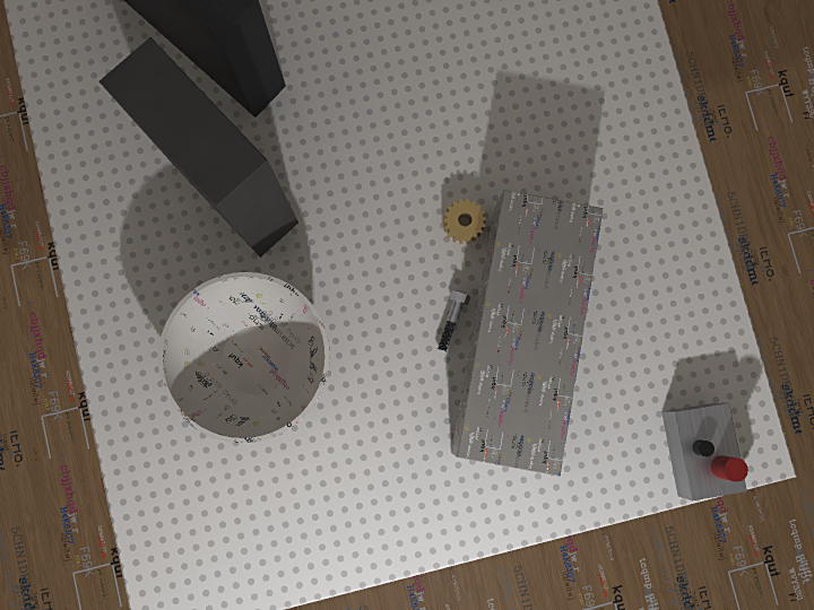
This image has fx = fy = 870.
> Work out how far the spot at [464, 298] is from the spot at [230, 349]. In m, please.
0.217
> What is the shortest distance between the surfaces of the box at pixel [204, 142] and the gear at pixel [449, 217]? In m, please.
0.134
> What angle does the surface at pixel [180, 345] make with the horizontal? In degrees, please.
66
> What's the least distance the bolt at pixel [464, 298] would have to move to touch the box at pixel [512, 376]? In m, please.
0.007
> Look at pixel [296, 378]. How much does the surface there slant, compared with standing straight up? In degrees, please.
47
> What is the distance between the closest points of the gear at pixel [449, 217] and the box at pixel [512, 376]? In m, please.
0.006
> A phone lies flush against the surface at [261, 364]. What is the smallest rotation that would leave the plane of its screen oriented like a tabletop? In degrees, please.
0
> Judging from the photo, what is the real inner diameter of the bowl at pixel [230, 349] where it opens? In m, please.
0.135
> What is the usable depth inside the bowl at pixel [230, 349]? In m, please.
0.065
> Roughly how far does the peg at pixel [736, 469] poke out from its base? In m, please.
0.031
